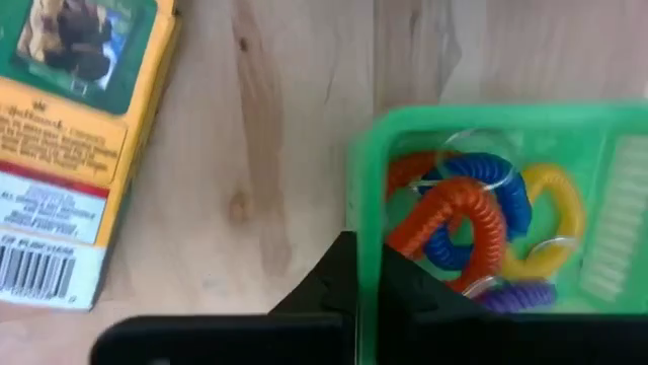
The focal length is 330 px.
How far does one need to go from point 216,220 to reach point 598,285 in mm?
190

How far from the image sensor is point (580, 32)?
0.458ft

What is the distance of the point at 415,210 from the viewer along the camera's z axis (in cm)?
12.7

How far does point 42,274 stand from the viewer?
9.9 cm

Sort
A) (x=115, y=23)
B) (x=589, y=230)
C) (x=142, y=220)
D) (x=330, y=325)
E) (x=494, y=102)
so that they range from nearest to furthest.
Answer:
(x=330, y=325)
(x=115, y=23)
(x=142, y=220)
(x=494, y=102)
(x=589, y=230)

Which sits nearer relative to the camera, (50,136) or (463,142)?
(50,136)

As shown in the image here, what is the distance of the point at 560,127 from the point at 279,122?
0.12 m

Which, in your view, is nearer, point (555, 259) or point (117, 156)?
point (117, 156)

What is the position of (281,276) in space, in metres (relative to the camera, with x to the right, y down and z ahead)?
(-0.018, 0.037, 0.136)

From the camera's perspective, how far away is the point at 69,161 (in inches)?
3.59

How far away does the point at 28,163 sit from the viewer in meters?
0.09

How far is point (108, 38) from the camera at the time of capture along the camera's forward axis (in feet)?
0.28

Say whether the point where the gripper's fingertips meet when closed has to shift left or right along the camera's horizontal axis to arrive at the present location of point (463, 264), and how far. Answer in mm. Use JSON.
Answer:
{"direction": "right", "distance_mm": 47}

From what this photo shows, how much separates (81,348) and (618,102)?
0.841ft

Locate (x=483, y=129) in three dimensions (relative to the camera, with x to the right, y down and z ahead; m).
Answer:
(0.067, -0.024, 0.138)

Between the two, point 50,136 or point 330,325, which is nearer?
point 330,325

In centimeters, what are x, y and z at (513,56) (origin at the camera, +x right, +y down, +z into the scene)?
(7.7, -5.4, 13.4)

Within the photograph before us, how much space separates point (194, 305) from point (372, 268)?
3.35 inches

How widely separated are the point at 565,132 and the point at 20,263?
209 millimetres

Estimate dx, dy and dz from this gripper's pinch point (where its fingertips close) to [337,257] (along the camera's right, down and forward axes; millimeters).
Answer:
(-7, -1, -25)

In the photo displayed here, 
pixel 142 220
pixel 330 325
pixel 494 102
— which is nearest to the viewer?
pixel 330 325

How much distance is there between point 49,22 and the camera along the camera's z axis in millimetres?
81

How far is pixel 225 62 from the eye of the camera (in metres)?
0.11

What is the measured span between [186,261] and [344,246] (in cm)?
6.6

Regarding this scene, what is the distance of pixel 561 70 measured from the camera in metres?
0.14

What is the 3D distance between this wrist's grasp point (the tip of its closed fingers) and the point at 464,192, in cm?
4.7

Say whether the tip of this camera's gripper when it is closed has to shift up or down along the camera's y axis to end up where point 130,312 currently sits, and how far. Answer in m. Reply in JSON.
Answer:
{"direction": "down", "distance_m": 0.028}
